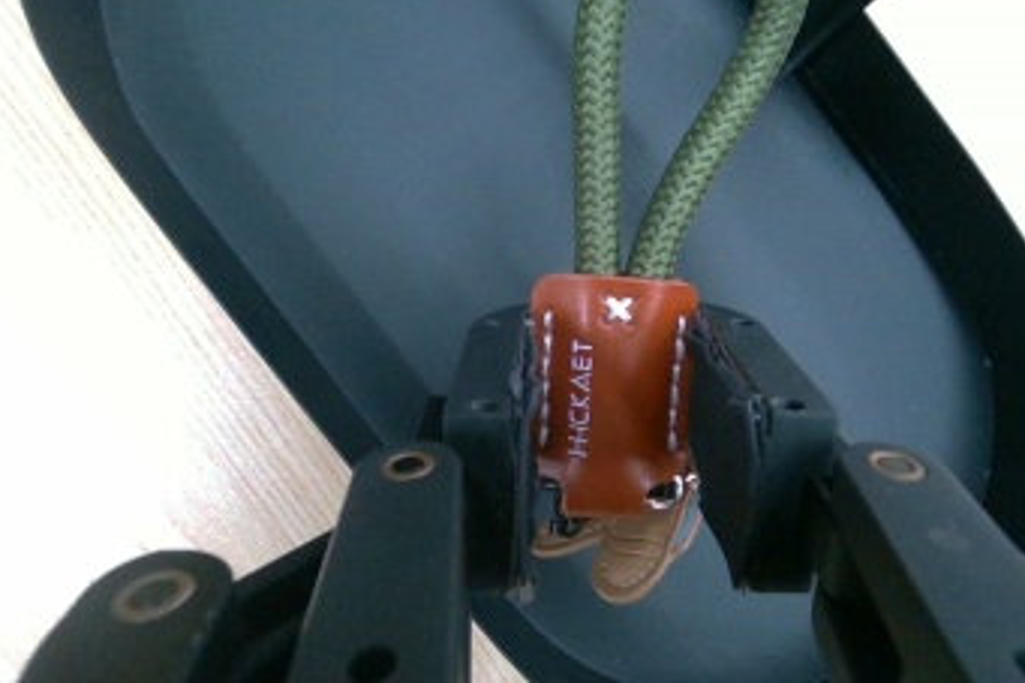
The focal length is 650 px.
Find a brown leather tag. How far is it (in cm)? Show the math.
Location: (611, 320)
Endpoints: (614, 278), (614, 516)
Size in pixels = 516 - 278 = 238 px
Actual size ≈ 3.2 cm
Distance = focal length · actual size / size in pixels = 650 · 3.2 / 238 = 8.7 cm
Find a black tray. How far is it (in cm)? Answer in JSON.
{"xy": [320, 103], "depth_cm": 16.8}
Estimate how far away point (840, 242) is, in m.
0.17
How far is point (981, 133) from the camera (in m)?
0.18
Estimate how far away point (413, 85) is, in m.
0.17
